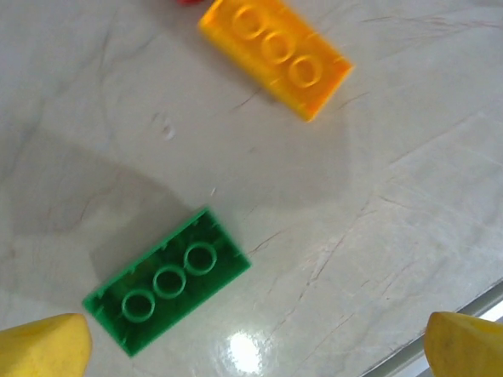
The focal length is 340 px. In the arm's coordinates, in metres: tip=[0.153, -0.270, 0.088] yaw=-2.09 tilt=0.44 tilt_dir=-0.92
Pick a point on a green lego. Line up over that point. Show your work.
Green lego: pixel (193, 263)
Where the gripper would land: (235, 283)
Offset right in the image ≈ -0.017 m
Offset up in the image ≈ 0.009 m
Image right, in the arm's axes = (cos(yaw), sin(yaw)) = (cos(-2.09), sin(-2.09)) = (-0.496, -0.868)
Image up, in the arm's axes = (-sin(yaw), cos(yaw)) = (0.868, -0.496)
Move = offset right * image right + offset up * image up = -0.017 * (-0.496, -0.868) + 0.009 * (0.868, -0.496) = (0.016, 0.010) m
Target = tip + move = (0.153, -0.270) + (0.016, 0.010) = (0.169, -0.260) m
Distance to move = sqrt(0.016^2 + 0.010^2) = 0.019 m
Lined up already (within 0.02 m)? 0.019 < 0.02, so yes
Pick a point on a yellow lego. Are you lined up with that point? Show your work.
Yellow lego: pixel (265, 37)
Where the gripper would land: (235, 283)
Offset right in the image ≈ 0.016 m
Offset up in the image ≈ 0.106 m
Image right, in the arm's axes = (cos(yaw), sin(yaw)) = (cos(-2.09), sin(-2.09)) = (-0.496, -0.868)
Image up, in the arm's axes = (-sin(yaw), cos(yaw)) = (0.868, -0.496)
Move = offset right * image right + offset up * image up = 0.016 * (-0.496, -0.868) + 0.106 * (0.868, -0.496) = (0.084, -0.066) m
Target = tip + move = (0.153, -0.270) + (0.084, -0.066) = (0.237, -0.336) m
Distance to move = sqrt(0.084^2 + (-0.066)^2) = 0.107 m
Lined up (within 0.02 m)? 0.107 >= 0.02, so no
